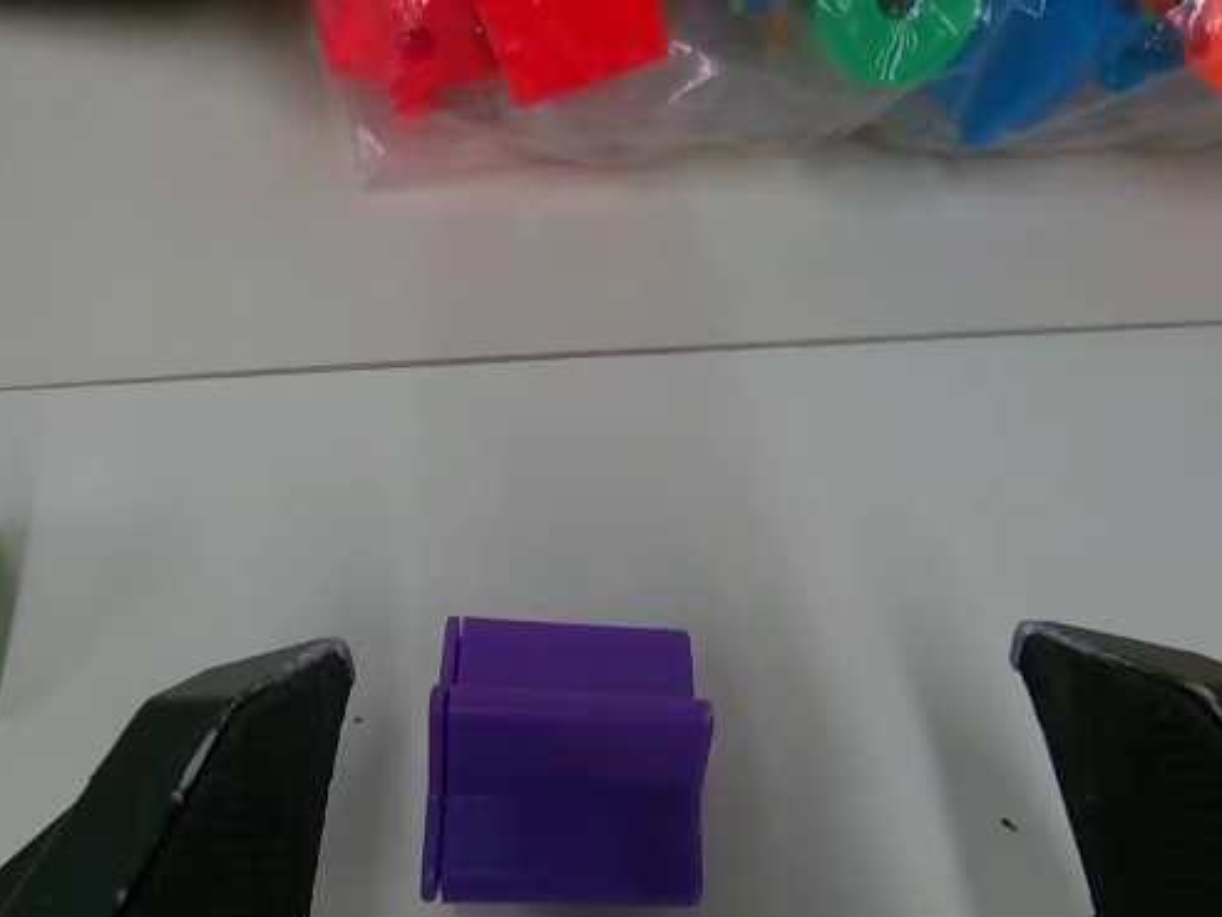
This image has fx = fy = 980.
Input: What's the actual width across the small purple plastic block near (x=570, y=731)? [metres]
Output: 0.033 meters
